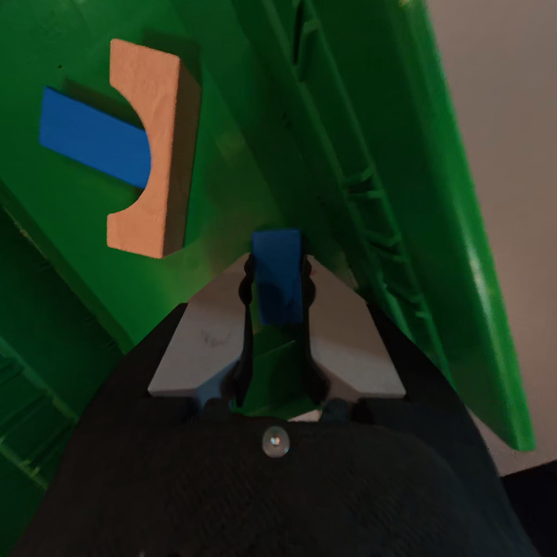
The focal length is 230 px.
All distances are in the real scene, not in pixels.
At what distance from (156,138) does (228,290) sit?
80mm

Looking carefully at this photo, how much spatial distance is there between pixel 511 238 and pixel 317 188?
13.0 cm

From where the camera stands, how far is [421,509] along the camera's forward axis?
0.135 ft

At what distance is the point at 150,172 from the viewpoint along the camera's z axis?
4.97 inches

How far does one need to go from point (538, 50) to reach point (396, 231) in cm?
14.7

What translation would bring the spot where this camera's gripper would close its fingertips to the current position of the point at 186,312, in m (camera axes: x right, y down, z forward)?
(-0.035, 0.027, -0.063)

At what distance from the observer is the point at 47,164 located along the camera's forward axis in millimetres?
142

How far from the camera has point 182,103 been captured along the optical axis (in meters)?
0.111

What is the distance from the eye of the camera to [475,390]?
0.256 feet

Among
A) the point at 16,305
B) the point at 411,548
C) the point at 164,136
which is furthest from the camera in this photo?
the point at 16,305

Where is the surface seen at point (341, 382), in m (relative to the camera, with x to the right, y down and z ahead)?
(0.018, 0.029, 0.066)

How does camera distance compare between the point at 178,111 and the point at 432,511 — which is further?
the point at 178,111

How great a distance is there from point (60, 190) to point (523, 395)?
0.237m

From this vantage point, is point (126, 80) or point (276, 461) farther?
point (126, 80)

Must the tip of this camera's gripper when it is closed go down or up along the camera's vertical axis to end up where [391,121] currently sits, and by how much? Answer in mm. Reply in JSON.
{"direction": "up", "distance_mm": 22}

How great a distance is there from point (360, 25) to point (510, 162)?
149mm

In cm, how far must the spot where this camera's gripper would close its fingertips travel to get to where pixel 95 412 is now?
11.5

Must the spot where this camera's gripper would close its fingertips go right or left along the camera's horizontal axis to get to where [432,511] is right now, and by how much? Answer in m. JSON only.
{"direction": "right", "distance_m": 0.027}

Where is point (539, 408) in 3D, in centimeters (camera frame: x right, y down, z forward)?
(21.3, 10.6, 19.0)

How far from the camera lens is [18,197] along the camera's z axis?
0.488 ft

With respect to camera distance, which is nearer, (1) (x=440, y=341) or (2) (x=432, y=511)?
(2) (x=432, y=511)

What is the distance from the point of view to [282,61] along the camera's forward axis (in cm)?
9.0

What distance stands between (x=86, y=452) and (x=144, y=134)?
0.135 meters

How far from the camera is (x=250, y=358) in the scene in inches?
3.01

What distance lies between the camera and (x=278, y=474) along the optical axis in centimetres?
4.5

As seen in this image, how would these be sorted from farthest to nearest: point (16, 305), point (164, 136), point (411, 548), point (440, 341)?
1. point (16, 305)
2. point (164, 136)
3. point (440, 341)
4. point (411, 548)

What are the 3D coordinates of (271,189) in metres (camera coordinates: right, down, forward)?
(-0.004, -0.055, 0.143)
